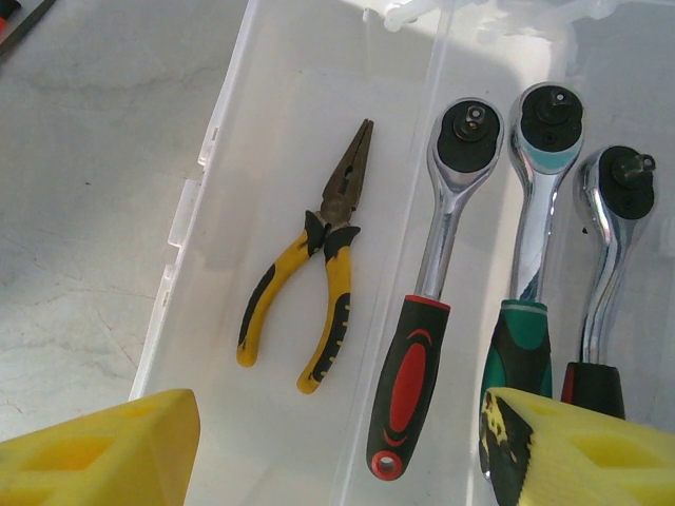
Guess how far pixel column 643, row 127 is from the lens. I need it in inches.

9.5 in.

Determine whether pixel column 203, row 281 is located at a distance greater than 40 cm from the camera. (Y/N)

N.

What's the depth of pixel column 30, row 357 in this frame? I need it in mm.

265 mm.

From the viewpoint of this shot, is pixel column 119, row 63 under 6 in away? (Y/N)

N.

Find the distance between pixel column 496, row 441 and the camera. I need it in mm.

86 mm.

